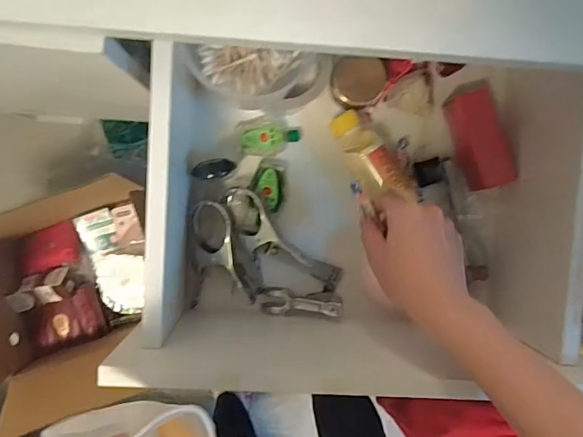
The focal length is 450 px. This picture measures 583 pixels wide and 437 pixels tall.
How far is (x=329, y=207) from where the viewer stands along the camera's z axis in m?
0.48

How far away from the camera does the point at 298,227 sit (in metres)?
0.48

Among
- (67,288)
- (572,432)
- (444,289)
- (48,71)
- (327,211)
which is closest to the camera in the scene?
(572,432)

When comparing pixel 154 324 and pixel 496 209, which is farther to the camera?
pixel 496 209

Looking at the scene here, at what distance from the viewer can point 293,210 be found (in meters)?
0.48

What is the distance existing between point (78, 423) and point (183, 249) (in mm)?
180

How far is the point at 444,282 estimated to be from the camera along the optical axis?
1.079ft

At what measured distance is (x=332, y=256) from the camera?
1.577ft

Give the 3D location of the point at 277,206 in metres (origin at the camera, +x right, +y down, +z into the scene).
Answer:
(-0.015, -0.013, 0.462)

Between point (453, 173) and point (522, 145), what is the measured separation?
0.07 meters

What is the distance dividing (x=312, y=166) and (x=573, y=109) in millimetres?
235

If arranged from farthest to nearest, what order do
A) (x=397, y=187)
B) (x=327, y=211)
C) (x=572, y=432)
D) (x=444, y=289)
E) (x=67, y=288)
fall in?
1. (x=67, y=288)
2. (x=327, y=211)
3. (x=397, y=187)
4. (x=444, y=289)
5. (x=572, y=432)

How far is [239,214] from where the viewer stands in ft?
1.55

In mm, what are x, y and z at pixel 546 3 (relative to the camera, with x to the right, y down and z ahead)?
(168, -142, 299)

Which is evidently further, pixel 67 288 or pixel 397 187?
pixel 67 288

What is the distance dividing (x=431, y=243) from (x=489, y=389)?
10.5 cm

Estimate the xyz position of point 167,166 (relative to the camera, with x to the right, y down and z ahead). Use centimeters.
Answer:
(-9.4, -4.0, 34.3)

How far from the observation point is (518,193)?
45.1 centimetres

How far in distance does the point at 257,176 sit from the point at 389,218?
0.511 ft

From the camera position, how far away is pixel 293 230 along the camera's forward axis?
47.6 cm

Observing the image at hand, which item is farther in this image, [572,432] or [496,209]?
[496,209]

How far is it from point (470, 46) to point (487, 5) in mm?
27

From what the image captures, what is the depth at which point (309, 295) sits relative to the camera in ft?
1.55
